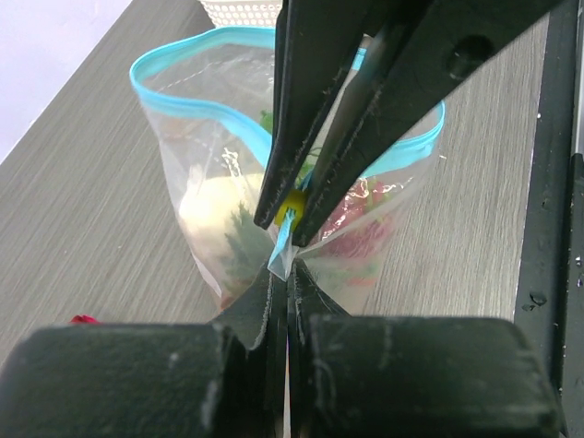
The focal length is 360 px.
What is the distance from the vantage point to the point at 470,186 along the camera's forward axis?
1.337ft

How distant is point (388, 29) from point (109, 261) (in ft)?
1.43

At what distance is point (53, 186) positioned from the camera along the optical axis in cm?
50.1

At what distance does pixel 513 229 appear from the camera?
37.9 centimetres

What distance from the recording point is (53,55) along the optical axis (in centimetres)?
57.3

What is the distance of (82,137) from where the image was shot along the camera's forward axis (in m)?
0.54

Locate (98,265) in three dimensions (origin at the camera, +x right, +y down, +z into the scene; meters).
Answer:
(-0.233, 0.056, 0.435)

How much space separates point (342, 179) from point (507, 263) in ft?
1.10

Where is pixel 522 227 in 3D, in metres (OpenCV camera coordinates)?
(0.244, 0.009, 0.378)

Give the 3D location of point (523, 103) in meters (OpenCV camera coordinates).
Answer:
(0.290, -0.144, 0.448)

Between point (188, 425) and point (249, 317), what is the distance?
0.06m

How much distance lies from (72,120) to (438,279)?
0.56 m

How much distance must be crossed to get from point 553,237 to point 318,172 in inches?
14.74

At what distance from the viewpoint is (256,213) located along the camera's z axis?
0.12m

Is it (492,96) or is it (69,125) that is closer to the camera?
(492,96)

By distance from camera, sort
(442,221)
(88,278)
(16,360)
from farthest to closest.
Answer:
(88,278), (442,221), (16,360)

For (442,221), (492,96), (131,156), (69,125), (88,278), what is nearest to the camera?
(442,221)

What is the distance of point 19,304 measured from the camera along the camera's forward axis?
42.6 cm

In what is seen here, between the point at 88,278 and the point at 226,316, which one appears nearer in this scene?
the point at 226,316

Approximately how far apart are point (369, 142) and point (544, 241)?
0.37m

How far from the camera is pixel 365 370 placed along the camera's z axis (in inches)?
1.25

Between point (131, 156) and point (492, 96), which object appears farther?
point (131, 156)

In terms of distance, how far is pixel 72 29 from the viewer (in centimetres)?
59.0
